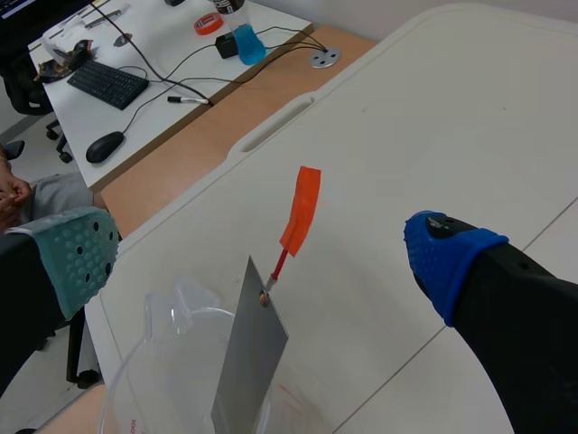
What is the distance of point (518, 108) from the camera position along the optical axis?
317 mm

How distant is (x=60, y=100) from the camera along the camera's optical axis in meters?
1.117

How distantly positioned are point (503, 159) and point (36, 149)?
291.4cm

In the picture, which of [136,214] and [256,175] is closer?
[256,175]

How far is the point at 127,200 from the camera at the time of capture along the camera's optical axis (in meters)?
0.753

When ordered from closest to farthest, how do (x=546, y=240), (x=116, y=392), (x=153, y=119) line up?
1. (x=546, y=240)
2. (x=116, y=392)
3. (x=153, y=119)

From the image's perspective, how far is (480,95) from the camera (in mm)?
339

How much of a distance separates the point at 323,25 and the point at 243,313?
0.902 metres

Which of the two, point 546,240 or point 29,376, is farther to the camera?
point 29,376

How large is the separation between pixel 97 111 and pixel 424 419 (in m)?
1.091

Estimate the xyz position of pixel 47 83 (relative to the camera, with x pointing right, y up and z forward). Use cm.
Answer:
(-86.7, 46.1, 122.4)

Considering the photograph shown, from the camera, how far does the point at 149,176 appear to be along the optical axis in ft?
2.541

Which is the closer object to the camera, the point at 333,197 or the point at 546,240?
the point at 546,240

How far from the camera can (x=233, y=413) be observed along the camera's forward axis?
0.627ft

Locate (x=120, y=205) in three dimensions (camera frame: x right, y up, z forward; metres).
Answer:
(-0.371, 0.020, 0.751)

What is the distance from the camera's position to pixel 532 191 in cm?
27.3

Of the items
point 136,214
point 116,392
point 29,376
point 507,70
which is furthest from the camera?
point 29,376

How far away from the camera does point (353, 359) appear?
248mm

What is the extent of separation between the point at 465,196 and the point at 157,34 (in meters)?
1.202

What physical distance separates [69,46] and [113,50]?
0.882ft

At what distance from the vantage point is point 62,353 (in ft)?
5.011

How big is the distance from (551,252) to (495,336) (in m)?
0.214

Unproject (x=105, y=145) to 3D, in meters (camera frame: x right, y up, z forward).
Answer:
(-0.457, 0.169, 0.847)
